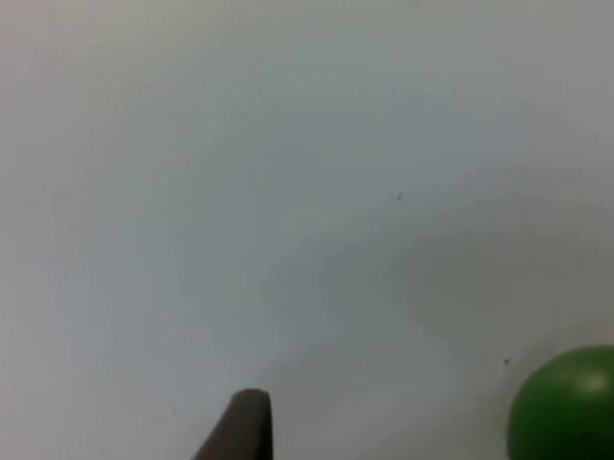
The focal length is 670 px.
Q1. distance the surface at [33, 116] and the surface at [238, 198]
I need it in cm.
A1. 6.8 cm.

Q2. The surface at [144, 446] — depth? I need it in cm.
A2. 15.9 cm.

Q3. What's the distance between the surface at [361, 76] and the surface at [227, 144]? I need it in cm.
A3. 5.1 cm.

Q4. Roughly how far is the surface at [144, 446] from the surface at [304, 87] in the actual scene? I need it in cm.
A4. 11.9 cm.

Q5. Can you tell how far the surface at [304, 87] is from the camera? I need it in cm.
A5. 21.6 cm.

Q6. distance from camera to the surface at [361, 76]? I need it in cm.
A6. 22.0 cm.

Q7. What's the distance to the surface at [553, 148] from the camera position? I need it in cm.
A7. 21.1 cm.

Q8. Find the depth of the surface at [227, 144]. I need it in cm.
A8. 20.4 cm.

